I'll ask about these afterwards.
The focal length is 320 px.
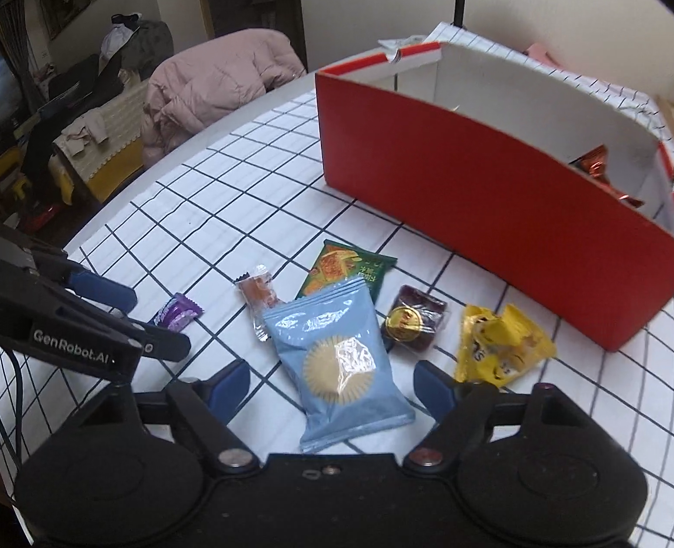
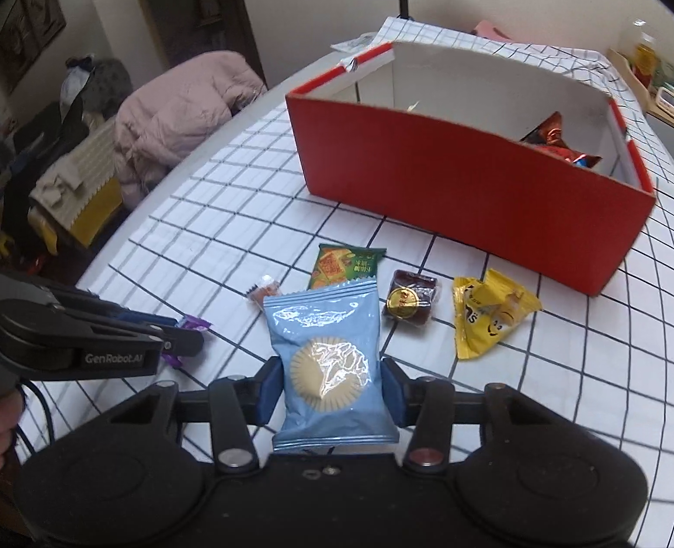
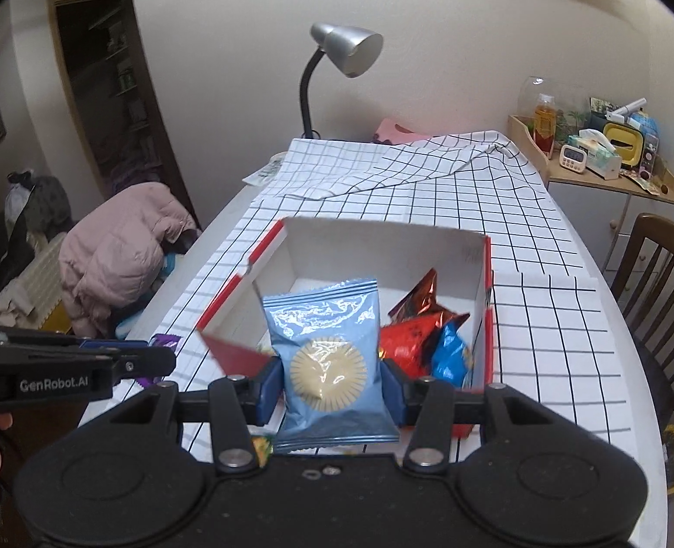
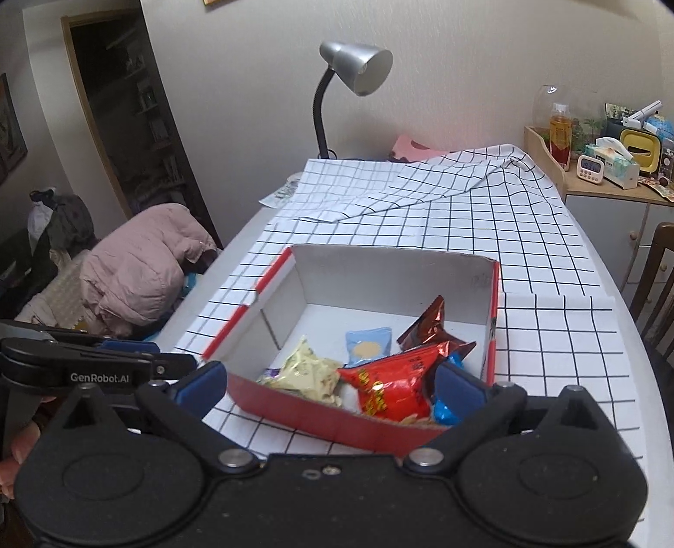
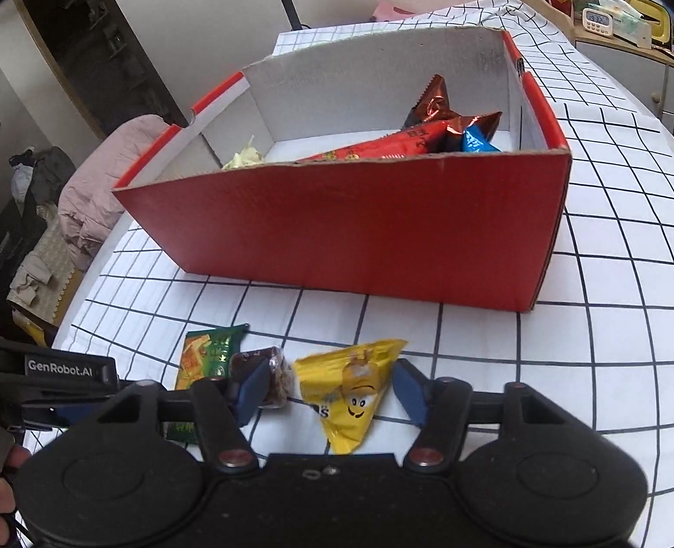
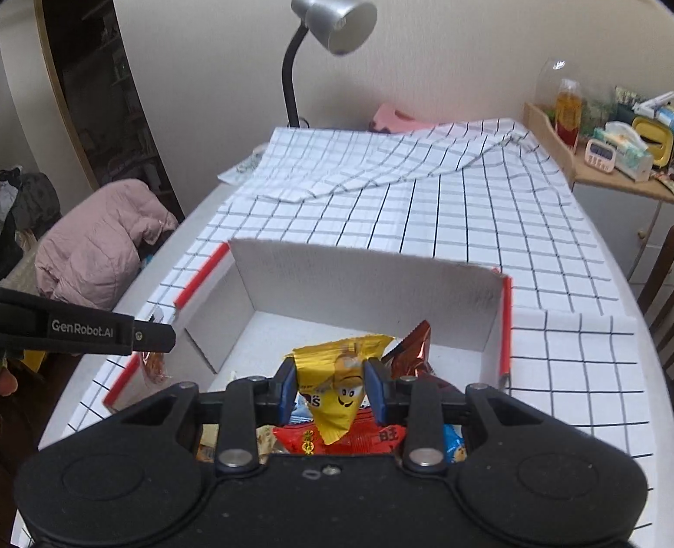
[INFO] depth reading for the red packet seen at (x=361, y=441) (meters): 0.192
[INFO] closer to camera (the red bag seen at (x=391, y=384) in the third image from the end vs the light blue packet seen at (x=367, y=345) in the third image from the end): red bag
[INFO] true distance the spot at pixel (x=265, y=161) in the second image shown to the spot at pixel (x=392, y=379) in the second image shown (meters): 0.325
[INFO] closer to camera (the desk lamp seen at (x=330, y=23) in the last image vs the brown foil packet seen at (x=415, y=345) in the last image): brown foil packet
